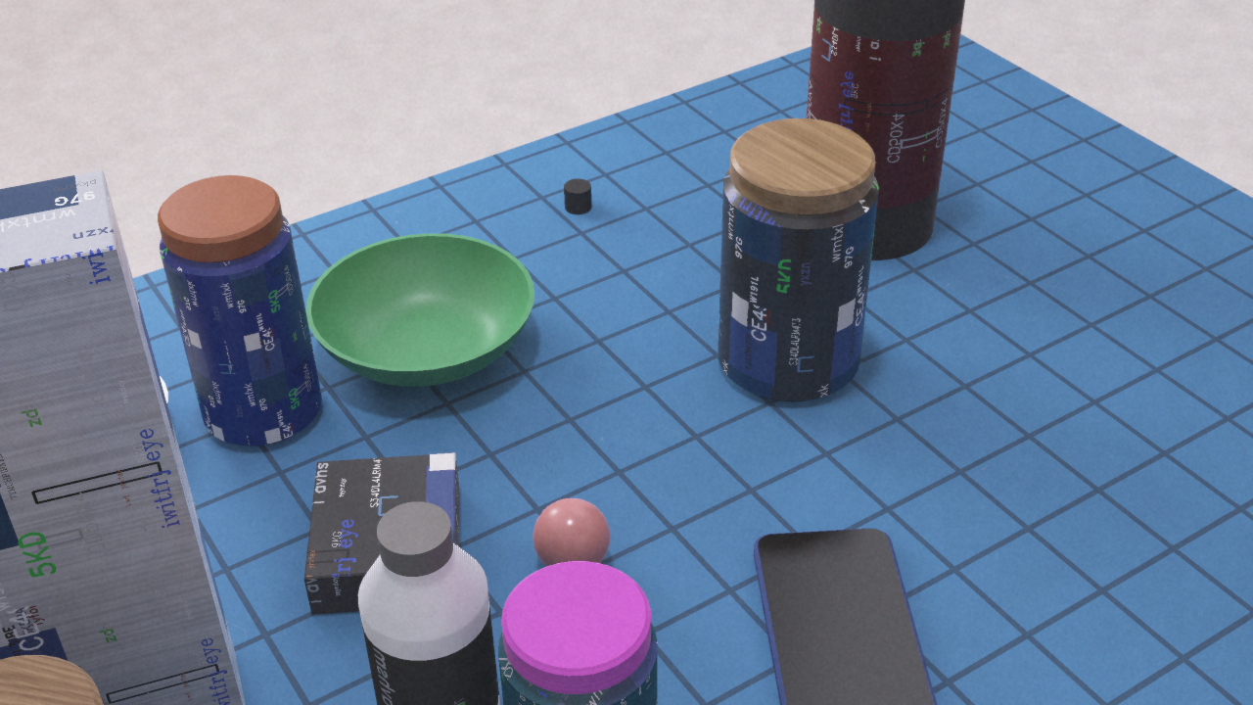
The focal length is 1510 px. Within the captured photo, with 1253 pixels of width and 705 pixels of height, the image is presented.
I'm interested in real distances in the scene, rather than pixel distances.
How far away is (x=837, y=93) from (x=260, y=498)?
408 mm

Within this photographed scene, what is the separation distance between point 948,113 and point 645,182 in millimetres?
218

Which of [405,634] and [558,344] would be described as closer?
[405,634]

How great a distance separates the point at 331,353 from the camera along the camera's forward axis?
84.7 centimetres

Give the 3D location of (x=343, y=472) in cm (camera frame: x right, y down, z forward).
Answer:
(-14.6, 6.2, 78.1)

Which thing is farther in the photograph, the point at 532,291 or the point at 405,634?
the point at 532,291

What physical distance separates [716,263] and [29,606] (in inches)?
19.55

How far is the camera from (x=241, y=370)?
31.32 inches

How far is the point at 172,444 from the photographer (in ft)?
1.937

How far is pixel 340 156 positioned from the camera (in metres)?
2.646

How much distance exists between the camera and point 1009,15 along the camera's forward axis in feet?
9.924

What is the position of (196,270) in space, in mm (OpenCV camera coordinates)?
(-216, -41, 757)

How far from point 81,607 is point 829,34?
526 mm

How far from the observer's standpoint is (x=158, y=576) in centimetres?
60.8

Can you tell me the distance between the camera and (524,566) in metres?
0.765

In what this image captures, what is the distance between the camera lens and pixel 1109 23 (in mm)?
2993

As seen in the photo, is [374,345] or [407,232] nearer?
[374,345]
